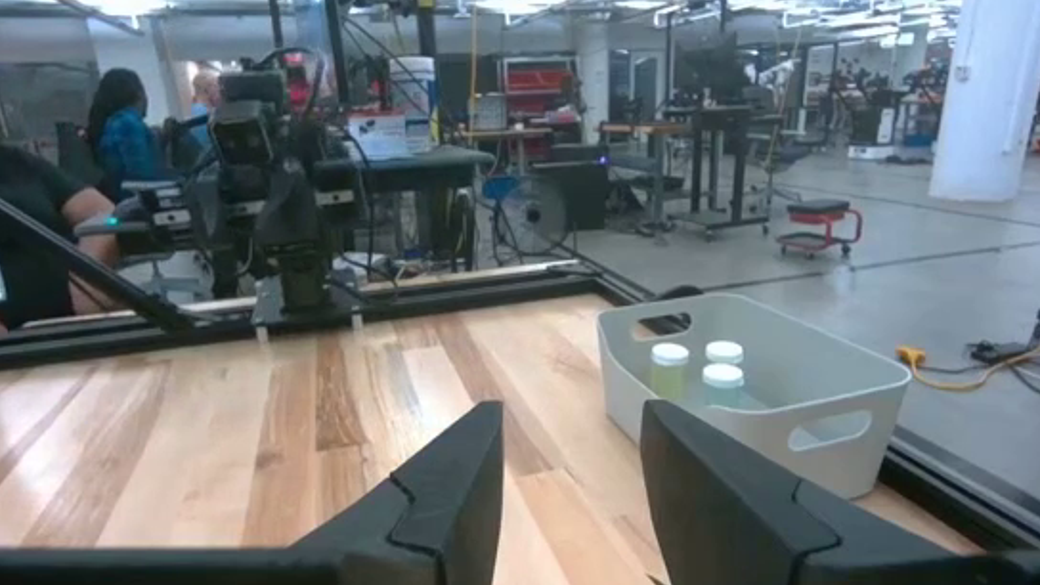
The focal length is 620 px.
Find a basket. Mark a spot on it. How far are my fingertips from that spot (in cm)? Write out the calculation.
Where the fingertips would meet: at (575, 423), depth: about 10.9 cm
Basket: at (811, 364), depth: about 45.9 cm
Ahead = object depth - fingertip depth = 45.9 - 10.9 = 35.0 cm
Right of the fingertips: about 21.0 cm
Down from the fingertips: about 1.6 cm
Total distance = sqrt(ahead^2 + right^2 + down^2) = sqrt(35.0^2 + 21.0^2 + 1.6^2) = 40.8 cm
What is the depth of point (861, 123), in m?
4.675
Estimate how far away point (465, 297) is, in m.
0.784
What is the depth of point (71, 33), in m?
3.789
